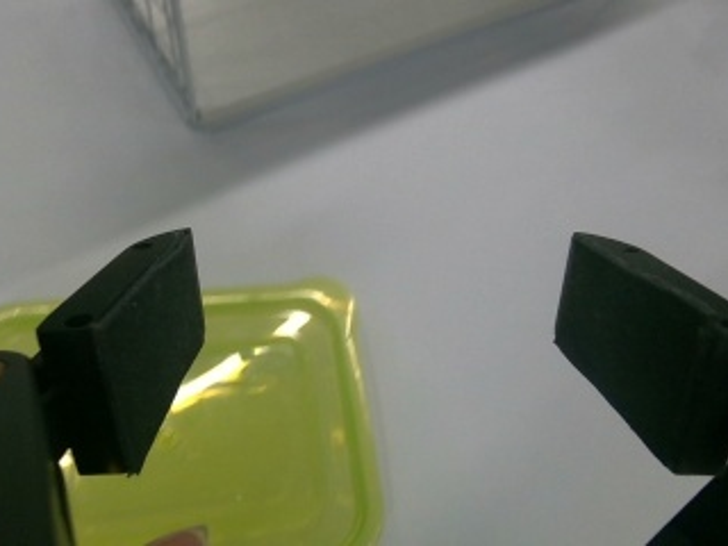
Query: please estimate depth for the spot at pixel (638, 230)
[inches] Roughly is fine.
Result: 13 inches, roughly.
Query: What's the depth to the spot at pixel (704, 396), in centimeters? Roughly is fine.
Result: 8 centimeters.
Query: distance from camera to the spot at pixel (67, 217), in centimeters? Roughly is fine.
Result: I'd say 25 centimeters.
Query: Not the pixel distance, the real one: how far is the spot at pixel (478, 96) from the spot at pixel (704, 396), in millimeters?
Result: 299 millimeters or so.
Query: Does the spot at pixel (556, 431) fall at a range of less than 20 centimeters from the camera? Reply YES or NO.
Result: NO
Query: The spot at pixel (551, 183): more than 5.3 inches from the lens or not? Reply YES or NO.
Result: YES
